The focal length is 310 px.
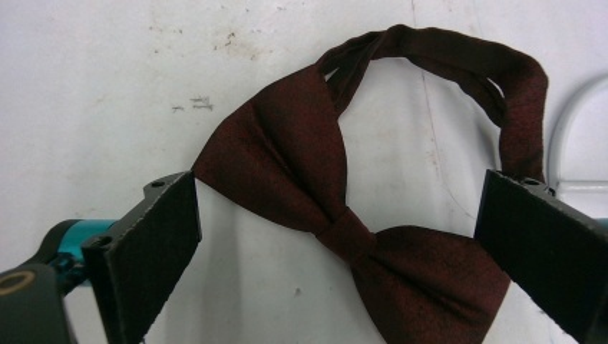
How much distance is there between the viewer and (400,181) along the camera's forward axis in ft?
0.43

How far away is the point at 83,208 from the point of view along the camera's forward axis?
0.368ft

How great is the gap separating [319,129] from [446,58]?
6.6 cm

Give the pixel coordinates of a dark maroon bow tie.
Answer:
[336, 222]

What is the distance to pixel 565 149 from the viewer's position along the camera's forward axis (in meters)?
0.15

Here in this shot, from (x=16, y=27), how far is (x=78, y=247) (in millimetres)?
120

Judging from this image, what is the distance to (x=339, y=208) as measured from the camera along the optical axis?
106 millimetres

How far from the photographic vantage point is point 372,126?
13.6cm

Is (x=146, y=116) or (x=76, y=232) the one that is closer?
(x=76, y=232)

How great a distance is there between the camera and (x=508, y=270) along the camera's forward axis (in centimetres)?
8.1

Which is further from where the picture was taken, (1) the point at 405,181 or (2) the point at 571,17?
(2) the point at 571,17

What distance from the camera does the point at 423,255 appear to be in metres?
0.11

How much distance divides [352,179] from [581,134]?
11.8 cm

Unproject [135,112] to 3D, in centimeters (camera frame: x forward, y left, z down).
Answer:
(12.3, 6.7, -2.4)

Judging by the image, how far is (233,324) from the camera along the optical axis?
109mm

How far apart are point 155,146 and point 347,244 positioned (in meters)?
0.08

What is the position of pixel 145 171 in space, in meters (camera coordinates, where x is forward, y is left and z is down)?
(0.118, 0.060, 0.000)

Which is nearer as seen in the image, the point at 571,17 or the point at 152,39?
the point at 152,39
